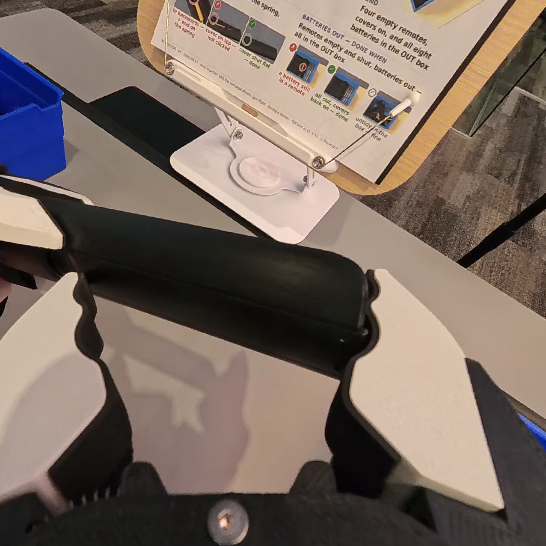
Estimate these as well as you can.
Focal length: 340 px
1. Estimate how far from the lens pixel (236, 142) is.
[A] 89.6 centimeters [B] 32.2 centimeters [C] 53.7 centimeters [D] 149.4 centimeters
C
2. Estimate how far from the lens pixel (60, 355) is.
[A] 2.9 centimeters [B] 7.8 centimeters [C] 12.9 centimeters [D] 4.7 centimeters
B
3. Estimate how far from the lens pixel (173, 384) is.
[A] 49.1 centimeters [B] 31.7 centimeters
B
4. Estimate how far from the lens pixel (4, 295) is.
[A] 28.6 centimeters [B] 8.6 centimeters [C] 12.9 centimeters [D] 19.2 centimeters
D
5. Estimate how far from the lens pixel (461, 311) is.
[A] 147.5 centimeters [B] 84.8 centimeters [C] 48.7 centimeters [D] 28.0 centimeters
C
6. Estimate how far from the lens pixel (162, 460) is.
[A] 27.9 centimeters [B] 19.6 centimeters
A
